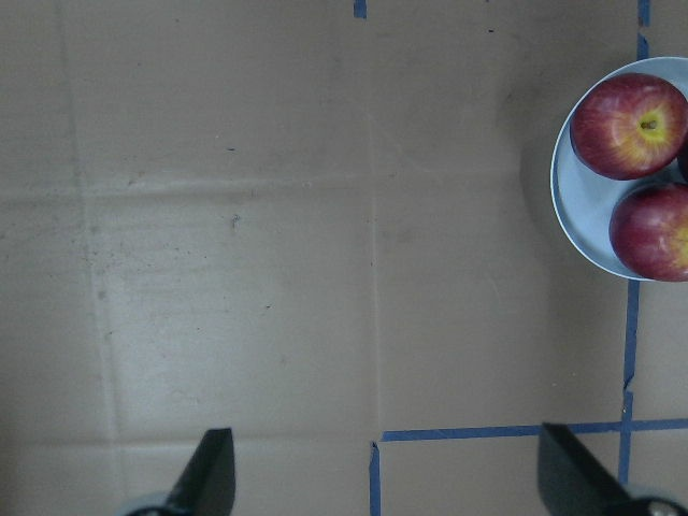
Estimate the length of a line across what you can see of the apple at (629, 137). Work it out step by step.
True size ≈ 7.6 cm
Edges: (629, 73), (629, 178)
Size in the image = 178 - 73 = 105 px
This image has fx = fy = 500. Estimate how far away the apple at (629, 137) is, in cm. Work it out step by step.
Depth = focal length * true size / size in the image = 500 * 7.6 / 105 = 36.2 cm
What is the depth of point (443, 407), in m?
0.458
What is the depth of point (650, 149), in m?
0.357
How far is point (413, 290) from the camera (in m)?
0.444
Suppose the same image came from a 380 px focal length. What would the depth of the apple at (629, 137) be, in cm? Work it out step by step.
Depth = focal length * true size / size in the image = 380 * 7.6 / 105 = 27.5 cm
